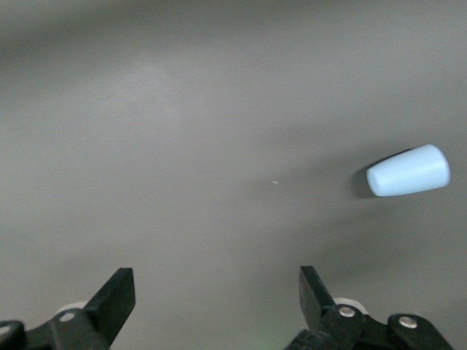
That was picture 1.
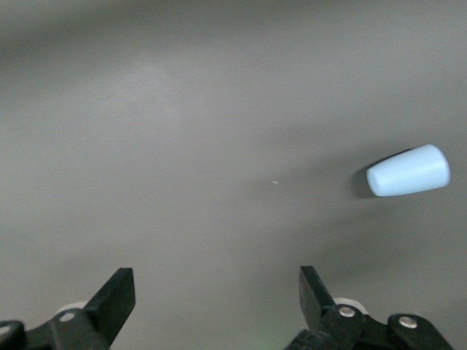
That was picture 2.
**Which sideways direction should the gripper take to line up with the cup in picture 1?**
right

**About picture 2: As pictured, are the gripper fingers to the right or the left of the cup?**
left

